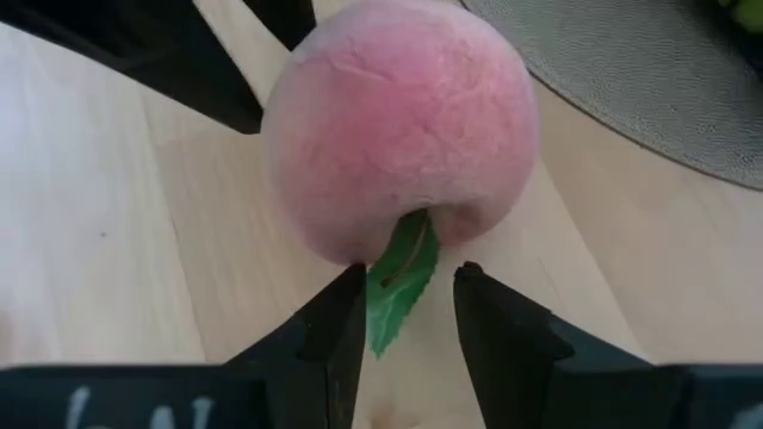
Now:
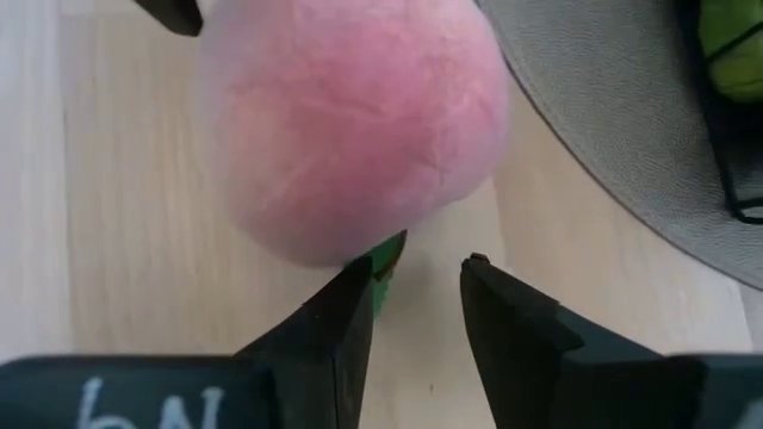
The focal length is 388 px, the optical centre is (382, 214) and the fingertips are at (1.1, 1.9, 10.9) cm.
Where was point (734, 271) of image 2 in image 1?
out of view
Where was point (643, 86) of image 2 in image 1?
[671, 52]
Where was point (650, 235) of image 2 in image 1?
[735, 190]
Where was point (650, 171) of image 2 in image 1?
[707, 127]
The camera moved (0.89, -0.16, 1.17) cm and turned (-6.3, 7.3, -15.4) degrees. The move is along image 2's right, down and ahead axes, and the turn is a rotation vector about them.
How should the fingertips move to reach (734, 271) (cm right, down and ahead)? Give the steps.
In image 1: out of view, so can't triangulate
Estimated depth ≈ 14.7 cm
Right of the camera ≈ 13.6 cm
Down from the camera ≈ 2.2 cm
Offset = (right, down, depth) - fingertips = (13.6, 2.2, 14.7) - (1.1, 1.9, 10.9) = (12.5, 0.3, 3.8) cm
Is that point where the fingertips would close? no
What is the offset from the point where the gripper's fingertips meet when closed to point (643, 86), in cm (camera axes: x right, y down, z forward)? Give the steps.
In image 1: (671, 52)
Lens distortion: small
With the camera's turn undone = (671, 52) rotated by (6.3, -7.3, 15.4) degrees = (646, 91)
Shift in y = 91 - 86 = 5 px, too small to triangulate
Estimated depth ≈ 15.3 cm
Right of the camera = (x - centre x) * depth / focal length = (643 - 382) * 15.3 / 388 = 10.3 cm
Down from the camera = (y - centre y) * depth / focal length = (86 - 214) * 15.3 / 388 = -5.0 cm
Offset = (right, down, depth) - fingertips = (10.3, -5.0, 15.3) - (1.1, 1.9, 10.9) = (9.2, -6.9, 4.4) cm
Is that point where the fingertips would close? no
